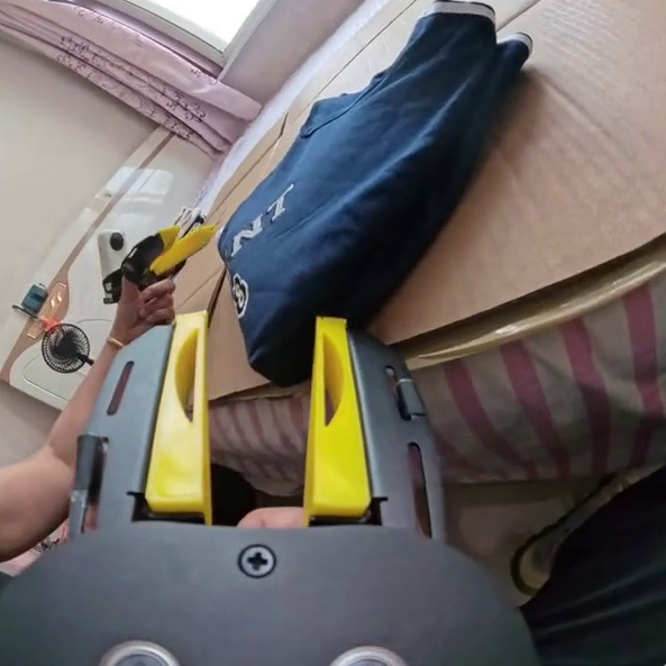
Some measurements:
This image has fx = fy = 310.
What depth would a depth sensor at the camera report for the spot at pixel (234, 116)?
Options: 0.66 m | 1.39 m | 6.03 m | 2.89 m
6.03 m
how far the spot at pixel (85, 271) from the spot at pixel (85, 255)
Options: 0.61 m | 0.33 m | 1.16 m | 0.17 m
0.33 m
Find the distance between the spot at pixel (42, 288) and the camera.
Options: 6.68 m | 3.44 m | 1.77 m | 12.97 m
3.44 m
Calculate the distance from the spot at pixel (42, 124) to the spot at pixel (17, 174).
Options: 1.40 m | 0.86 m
1.40 m
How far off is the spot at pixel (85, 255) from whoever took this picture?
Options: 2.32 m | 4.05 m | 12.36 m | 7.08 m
4.05 m
